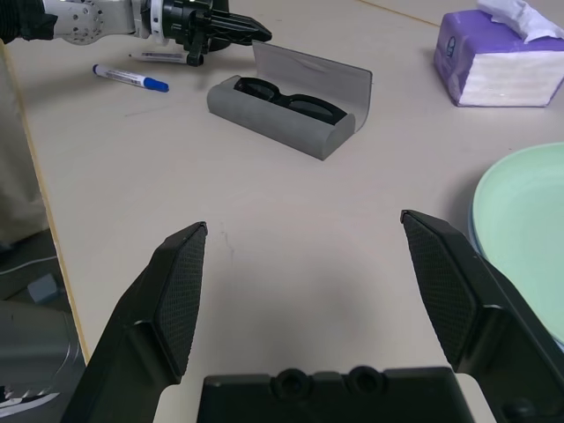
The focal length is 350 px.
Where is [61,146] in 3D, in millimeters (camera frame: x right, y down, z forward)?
(-216, -65, 343)

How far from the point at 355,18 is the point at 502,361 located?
62.3 cm

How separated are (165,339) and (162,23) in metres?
0.398

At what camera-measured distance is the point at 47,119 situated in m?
0.378

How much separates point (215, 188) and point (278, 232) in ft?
0.241

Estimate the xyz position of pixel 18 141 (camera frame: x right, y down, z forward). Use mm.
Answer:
(-766, -207, 1016)

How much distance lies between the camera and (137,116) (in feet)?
1.243

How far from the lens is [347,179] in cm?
30.7

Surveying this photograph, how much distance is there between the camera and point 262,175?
1.019ft

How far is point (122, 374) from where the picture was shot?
76 millimetres

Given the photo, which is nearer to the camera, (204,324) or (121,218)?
(204,324)

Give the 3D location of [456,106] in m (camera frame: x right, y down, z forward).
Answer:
(0.199, -0.117, 0.383)

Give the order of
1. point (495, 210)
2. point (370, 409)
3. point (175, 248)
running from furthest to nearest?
point (495, 210) → point (175, 248) → point (370, 409)

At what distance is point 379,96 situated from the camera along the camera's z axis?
40.4cm

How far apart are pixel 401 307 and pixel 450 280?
0.147 metres

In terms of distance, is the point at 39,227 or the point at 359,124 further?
the point at 39,227

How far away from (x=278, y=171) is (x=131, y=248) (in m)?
0.139

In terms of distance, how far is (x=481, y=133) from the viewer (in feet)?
1.145

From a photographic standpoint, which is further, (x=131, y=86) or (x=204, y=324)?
(x=131, y=86)

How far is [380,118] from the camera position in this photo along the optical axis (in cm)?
37.2

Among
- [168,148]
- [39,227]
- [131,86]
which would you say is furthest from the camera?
[39,227]

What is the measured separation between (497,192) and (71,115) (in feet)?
1.397

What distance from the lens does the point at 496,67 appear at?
0.336 metres
